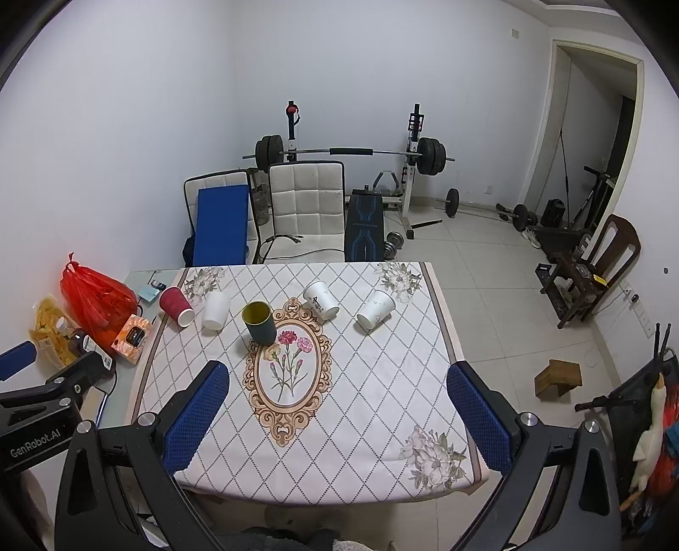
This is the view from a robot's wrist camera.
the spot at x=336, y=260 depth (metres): 1.29
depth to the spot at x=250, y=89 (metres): 1.59
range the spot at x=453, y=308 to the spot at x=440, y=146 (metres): 1.25
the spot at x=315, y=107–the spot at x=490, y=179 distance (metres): 1.90
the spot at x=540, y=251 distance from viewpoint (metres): 2.10
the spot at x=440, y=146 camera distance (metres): 1.71
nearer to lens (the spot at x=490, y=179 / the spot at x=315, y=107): spot at x=315, y=107
